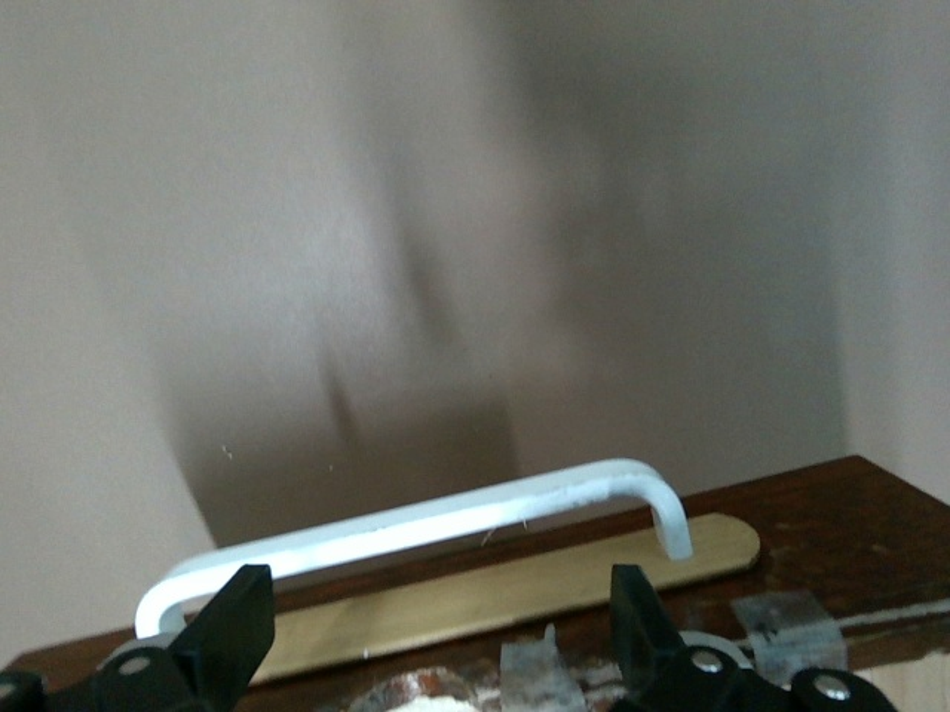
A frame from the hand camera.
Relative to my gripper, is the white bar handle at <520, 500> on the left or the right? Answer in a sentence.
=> Compared with the jaws, the white bar handle at <520, 500> is off to the right.
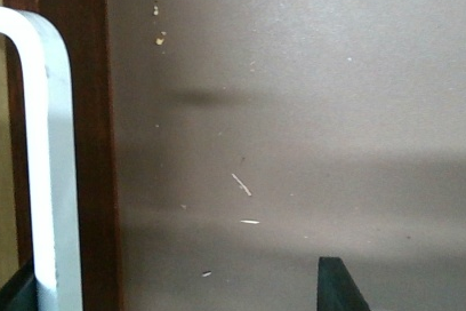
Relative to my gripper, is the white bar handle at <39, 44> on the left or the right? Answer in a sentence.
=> Compared with the jaws, the white bar handle at <39, 44> is off to the left.
